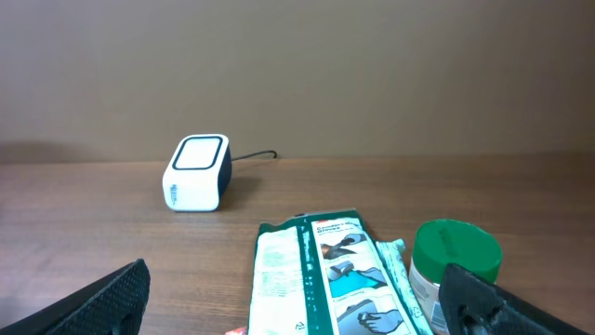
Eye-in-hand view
If I wanted my jaws lined up with the green-lidded jar at (451, 241), how far would I slide sideways, in cm? Leave out the unit. Count right as positive. Answer: 13.2
If I wanted my jaws lined up with the white barcode scanner at (197, 176), how far would I slide sideways, in cm? Leave out the unit. Use signs: + is right. Answer: -15.0
How far forward must the end effector still travel before its fingertips draw level with the green-lidded jar at (451, 241), in cm? Leave out the unit. Answer: 13.5
